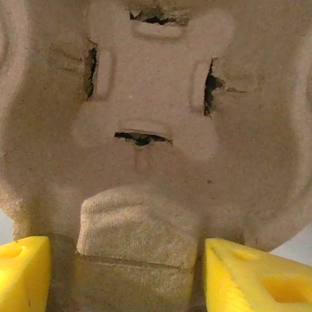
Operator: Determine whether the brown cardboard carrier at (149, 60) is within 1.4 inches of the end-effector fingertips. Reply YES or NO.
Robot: NO
